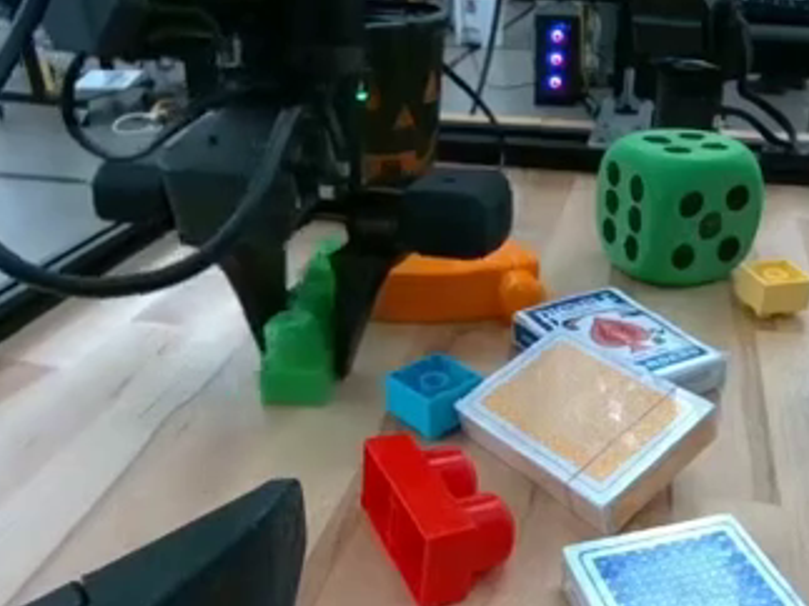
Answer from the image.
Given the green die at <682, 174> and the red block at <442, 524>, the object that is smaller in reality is the red block.
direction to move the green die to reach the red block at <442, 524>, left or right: left
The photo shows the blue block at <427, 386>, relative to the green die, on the left.
